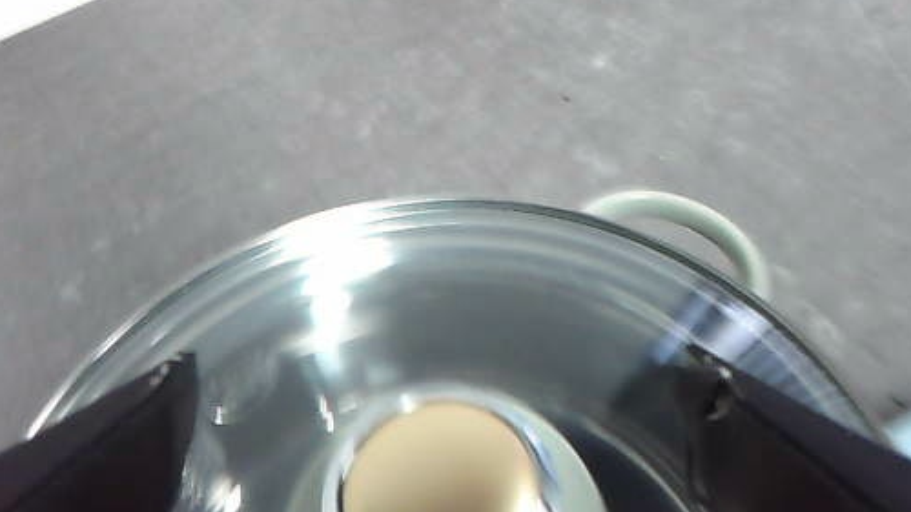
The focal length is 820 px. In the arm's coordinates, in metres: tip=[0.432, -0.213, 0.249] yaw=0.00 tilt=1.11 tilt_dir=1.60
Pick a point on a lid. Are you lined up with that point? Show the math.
Lid: at (554, 312)
Where the gripper would land if it went straight down: (454, 480)
Gap right in the picture ≈ 0.029 m
Gap up in the picture ≈ 0.083 m
Picture right, in the arm's axes = (cos(yaw), sin(yaw)) = (cos(0.00), sin(0.00)) = (1.000, 0.000)
Picture up, in the arm's axes = (-sin(yaw), cos(yaw)) = (0.000, 1.000)
Move = gap right * picture right + gap up * picture up = 0.029 * (1.000, 0.000) + 0.083 * (0.000, 1.000) = (0.029, 0.083) m
Target = tip + move = (0.432, -0.213) + (0.029, 0.083) = (0.461, -0.130) m
Distance to move = sqrt(0.029^2 + 0.083^2) = 0.088 m
Lined up (within 0.02 m)? 0.088 >= 0.02, so no
